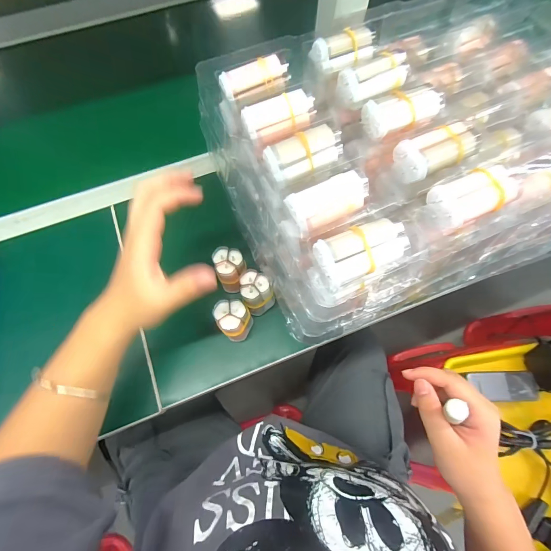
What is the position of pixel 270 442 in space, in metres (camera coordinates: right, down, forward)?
(-0.006, 0.203, 0.374)

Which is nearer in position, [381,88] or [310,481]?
[310,481]

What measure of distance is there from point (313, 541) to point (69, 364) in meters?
0.235

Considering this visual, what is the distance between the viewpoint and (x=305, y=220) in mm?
249

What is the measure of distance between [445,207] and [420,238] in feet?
0.121

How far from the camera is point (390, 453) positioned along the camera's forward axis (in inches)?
19.57

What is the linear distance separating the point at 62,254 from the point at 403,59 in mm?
506

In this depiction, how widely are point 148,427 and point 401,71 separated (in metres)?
0.585

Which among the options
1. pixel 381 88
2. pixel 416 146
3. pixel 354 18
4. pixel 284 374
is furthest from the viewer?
pixel 284 374

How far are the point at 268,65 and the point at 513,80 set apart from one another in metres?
0.269

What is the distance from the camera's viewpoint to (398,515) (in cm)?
24.7

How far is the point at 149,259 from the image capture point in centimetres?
26.5

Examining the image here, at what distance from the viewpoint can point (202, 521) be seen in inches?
8.16

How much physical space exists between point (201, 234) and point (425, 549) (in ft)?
1.339

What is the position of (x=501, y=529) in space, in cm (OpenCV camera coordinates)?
(19.6, 22.0, 26.7)

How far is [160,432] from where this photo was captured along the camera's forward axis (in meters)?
0.495

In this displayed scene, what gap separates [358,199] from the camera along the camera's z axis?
25.5 centimetres

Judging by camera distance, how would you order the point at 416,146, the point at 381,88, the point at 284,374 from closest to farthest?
the point at 416,146 < the point at 381,88 < the point at 284,374

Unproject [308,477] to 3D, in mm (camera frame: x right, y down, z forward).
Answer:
(28, 177, 270)

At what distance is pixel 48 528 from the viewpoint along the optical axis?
0.197 metres

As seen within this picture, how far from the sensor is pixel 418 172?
0.259 meters

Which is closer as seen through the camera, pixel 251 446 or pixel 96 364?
pixel 96 364
